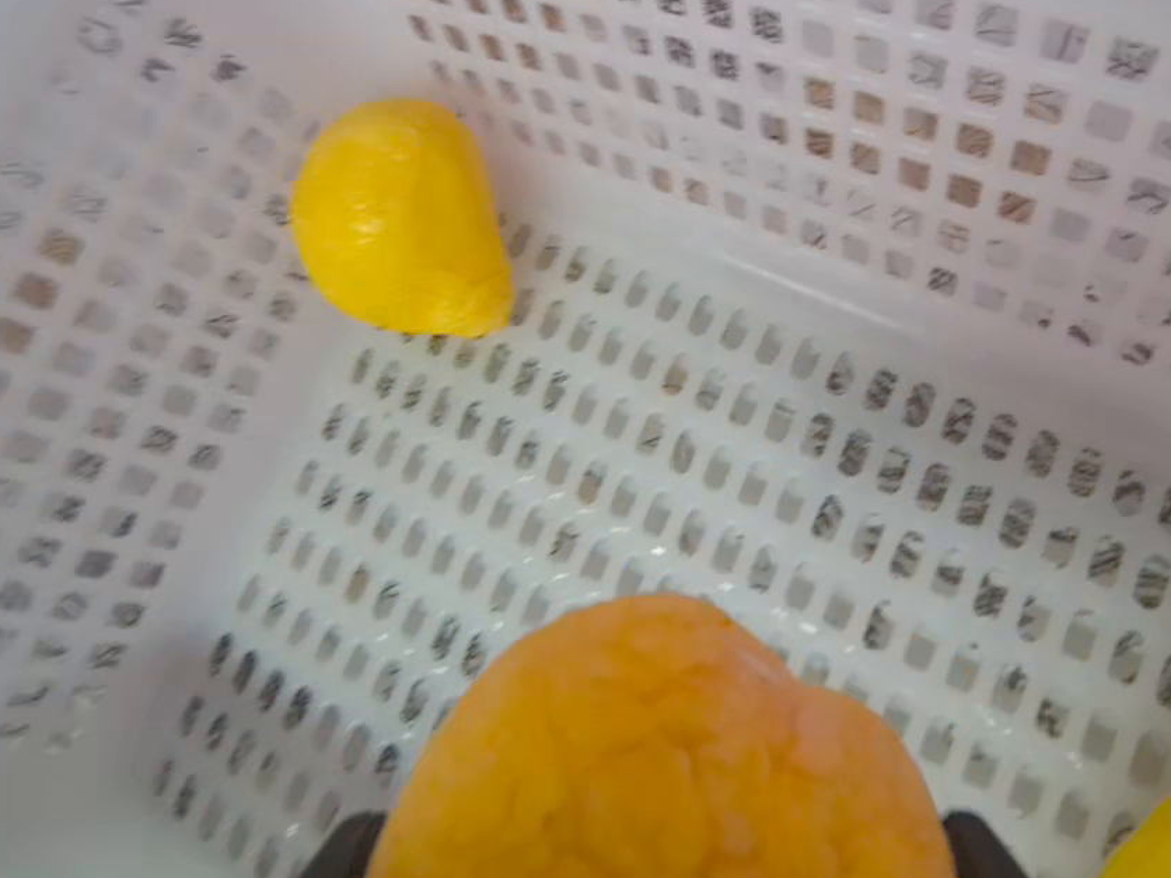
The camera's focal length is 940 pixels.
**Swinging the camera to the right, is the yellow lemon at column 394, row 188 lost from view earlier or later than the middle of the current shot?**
earlier

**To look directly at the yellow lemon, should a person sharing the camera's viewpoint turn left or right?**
left

